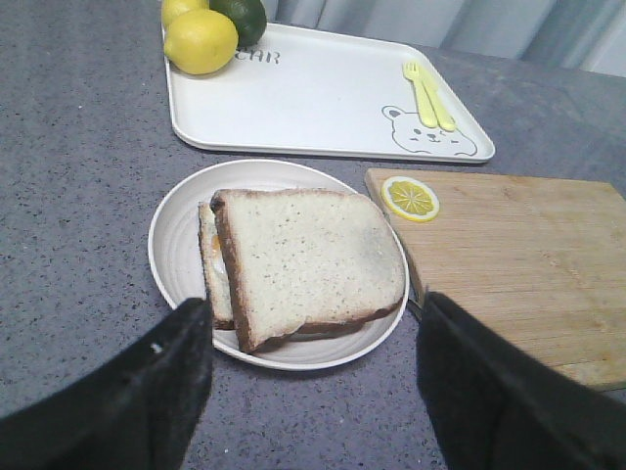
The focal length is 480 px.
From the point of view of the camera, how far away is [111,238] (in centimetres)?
35.4

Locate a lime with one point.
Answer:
[240, 15]

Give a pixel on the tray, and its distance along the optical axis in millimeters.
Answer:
(323, 98), 565 millimeters

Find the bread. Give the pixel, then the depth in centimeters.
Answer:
(319, 257), 33.5 centimeters

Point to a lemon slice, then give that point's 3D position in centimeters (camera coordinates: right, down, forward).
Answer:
[410,198], at (9.1, -1.4, 45.4)

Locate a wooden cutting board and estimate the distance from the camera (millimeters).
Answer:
(508, 255), 440 millimeters

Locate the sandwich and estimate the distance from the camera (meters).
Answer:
(293, 269), 0.321 meters

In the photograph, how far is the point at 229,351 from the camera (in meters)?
0.289

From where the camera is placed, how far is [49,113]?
42.7cm

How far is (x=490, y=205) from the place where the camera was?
0.486 m

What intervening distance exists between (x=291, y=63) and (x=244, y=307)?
394 millimetres

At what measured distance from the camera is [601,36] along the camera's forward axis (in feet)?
2.837

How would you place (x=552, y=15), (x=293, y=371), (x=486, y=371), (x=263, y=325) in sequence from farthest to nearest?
(x=552, y=15)
(x=293, y=371)
(x=263, y=325)
(x=486, y=371)

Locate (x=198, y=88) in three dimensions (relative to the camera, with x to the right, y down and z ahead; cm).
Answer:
(-12.3, -13.2, 51.0)

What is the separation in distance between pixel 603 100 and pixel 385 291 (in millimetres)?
658

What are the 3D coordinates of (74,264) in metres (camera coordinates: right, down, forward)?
(-0.163, 0.035, 0.330)

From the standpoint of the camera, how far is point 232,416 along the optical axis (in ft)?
0.950

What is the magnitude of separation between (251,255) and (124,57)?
0.324 meters

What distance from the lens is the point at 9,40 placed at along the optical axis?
1.585 feet

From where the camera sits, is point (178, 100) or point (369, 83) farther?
point (369, 83)

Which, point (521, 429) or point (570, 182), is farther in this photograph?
point (570, 182)

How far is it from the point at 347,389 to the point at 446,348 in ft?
0.793

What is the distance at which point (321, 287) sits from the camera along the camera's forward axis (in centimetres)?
32.6
